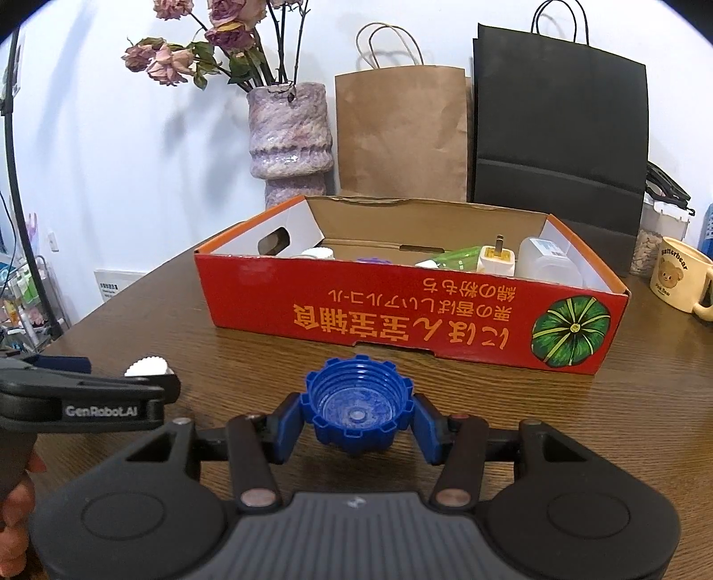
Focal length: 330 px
[request] Along the viewing direction, how far away is the plug adapter @ [497, 261]?
A) 35.8 inches
B) 23.5 inches
C) 10.1 inches
D) 15.4 inches
[reply] C) 10.1 inches
[request] As seen in the photo, which lies farther from the camera: the spot at pixel [354, 353] or the blue cap @ [356, 403]?
A) the spot at pixel [354, 353]
B) the blue cap @ [356, 403]
[reply] A) the spot at pixel [354, 353]
[request] Estimate the camera's range to the spot at pixel [176, 83].
A) 12.9 inches
B) 2.9 inches
C) 6.1 inches
D) 27.3 inches
[reply] A) 12.9 inches
[request] So how far away from us is the spot at pixel [98, 363] in this picture?
A) 35.5 inches
B) 18.0 inches
C) 70.2 inches
D) 9.1 inches
[reply] D) 9.1 inches
[request] What is the Euclidean distance between the spot at pixel [521, 224] and the plug adapter @ [497, 261]?
A) 6.1 inches
B) 3.4 inches
[reply] A) 6.1 inches
[request] Which is closer to the camera if you compare the spot at pixel [223, 301] and the spot at pixel [521, 224]?
A) the spot at pixel [223, 301]
B) the spot at pixel [521, 224]
[reply] A) the spot at pixel [223, 301]
